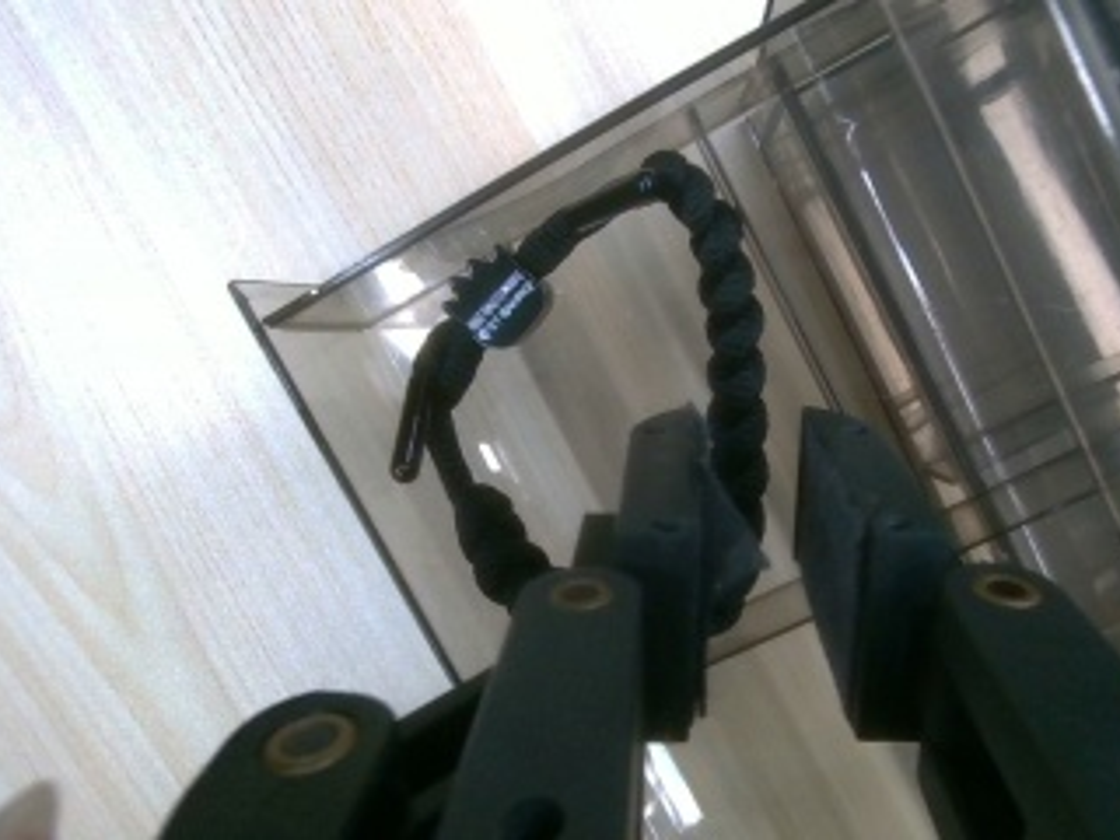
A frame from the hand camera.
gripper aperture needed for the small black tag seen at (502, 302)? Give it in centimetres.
1.0 centimetres
